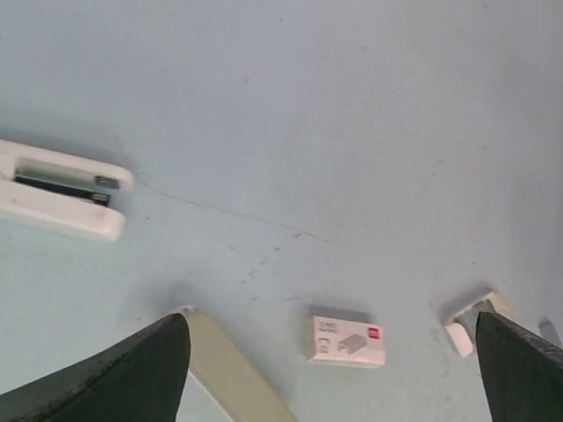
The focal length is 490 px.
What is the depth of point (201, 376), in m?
0.287
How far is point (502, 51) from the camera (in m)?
0.505
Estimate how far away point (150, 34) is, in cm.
35.4
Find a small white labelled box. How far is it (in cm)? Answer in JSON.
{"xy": [348, 338], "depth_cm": 34.5}
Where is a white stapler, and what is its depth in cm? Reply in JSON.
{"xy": [21, 200], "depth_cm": 27.4}
